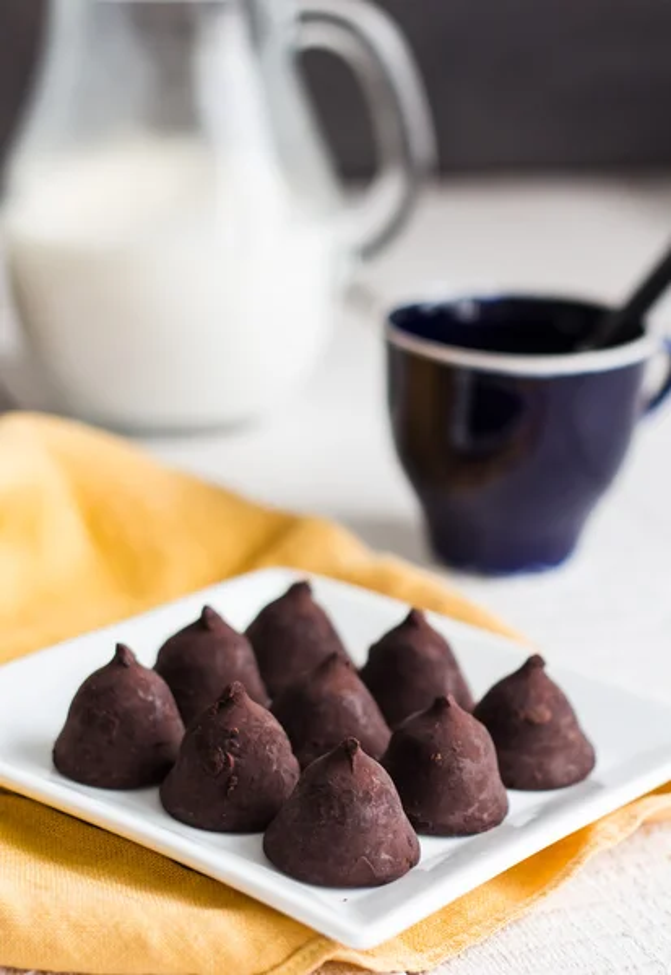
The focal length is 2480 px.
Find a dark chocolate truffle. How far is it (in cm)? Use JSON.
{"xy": [343, 824], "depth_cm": 51.9}
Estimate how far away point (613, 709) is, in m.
0.593
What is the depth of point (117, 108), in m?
0.798
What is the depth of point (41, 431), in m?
0.733
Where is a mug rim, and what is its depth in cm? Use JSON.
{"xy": [512, 359], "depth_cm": 69.3}
